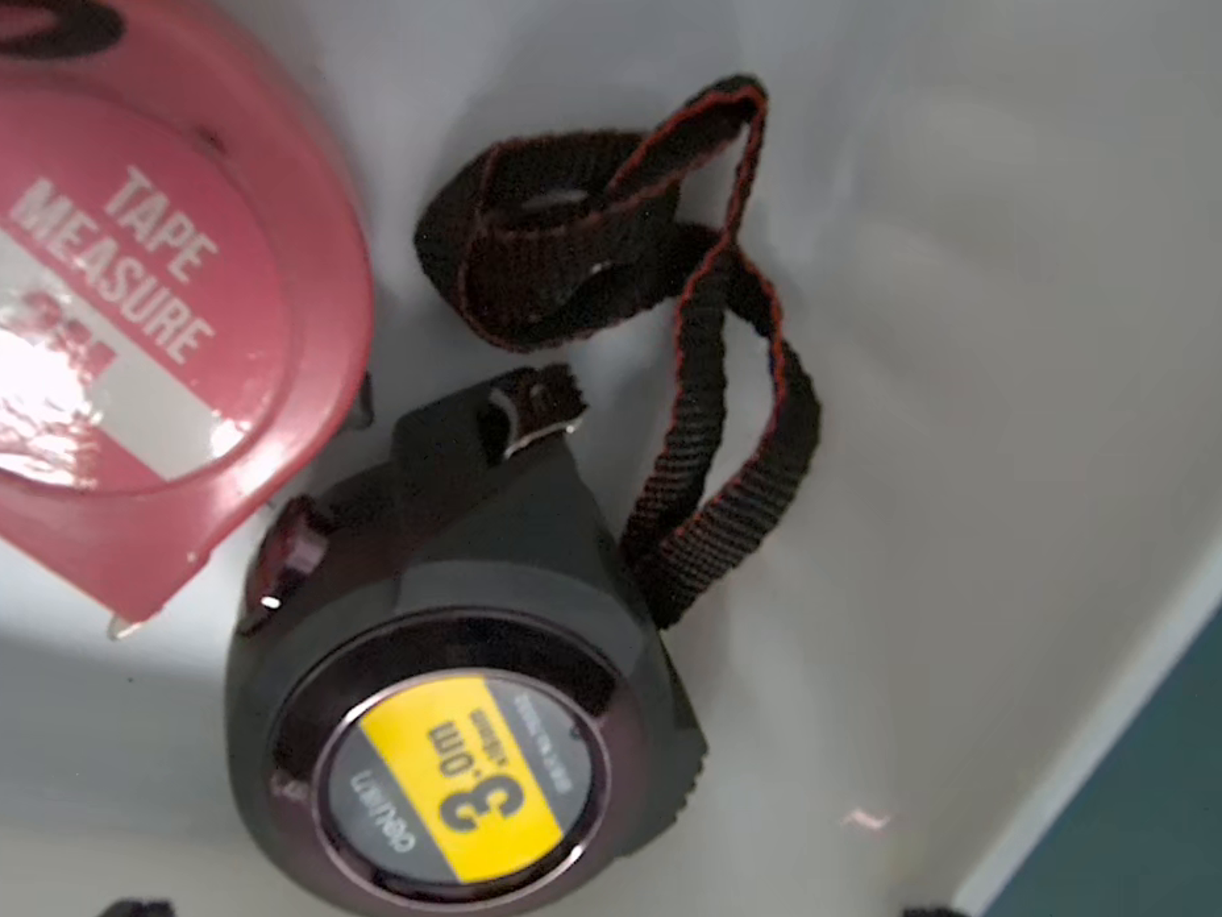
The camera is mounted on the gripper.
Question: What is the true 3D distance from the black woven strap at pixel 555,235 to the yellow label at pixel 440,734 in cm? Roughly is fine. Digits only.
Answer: 6

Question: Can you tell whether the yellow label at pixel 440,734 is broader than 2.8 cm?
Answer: No

